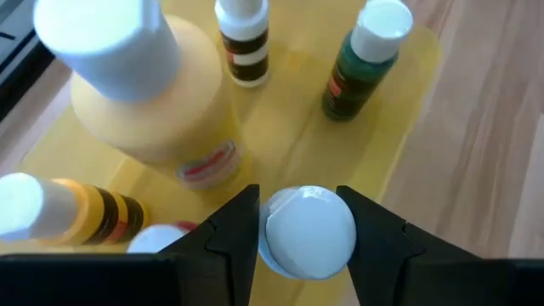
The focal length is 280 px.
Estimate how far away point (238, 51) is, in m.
0.19
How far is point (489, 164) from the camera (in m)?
0.22
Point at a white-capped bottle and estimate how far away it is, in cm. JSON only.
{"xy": [242, 14], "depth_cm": 16.1}
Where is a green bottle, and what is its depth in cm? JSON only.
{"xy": [369, 50], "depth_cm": 14.7}
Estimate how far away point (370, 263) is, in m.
0.07
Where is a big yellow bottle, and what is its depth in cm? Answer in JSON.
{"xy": [150, 97], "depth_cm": 7.8}
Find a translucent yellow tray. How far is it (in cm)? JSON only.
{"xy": [308, 150], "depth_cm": 22.4}
